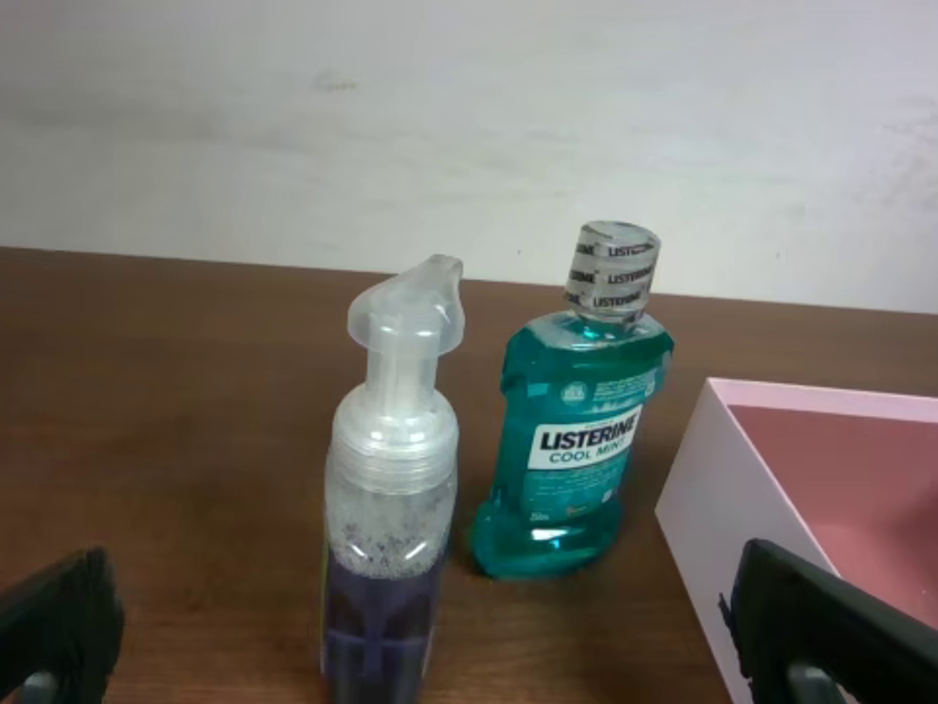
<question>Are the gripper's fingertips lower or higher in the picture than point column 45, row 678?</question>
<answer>higher</answer>
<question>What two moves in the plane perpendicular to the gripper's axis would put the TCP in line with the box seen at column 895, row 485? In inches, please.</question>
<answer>right by 10.2 inches and down by 5.9 inches</answer>
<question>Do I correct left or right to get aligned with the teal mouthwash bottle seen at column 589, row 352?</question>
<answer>right</answer>
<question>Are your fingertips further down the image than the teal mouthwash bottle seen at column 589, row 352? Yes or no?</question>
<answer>yes</answer>
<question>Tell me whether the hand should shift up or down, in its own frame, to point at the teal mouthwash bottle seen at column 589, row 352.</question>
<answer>down</answer>
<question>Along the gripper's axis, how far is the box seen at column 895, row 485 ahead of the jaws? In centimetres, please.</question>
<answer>21.4 centimetres</answer>
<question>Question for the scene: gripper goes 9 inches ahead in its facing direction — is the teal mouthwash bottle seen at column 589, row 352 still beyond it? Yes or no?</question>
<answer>no</answer>
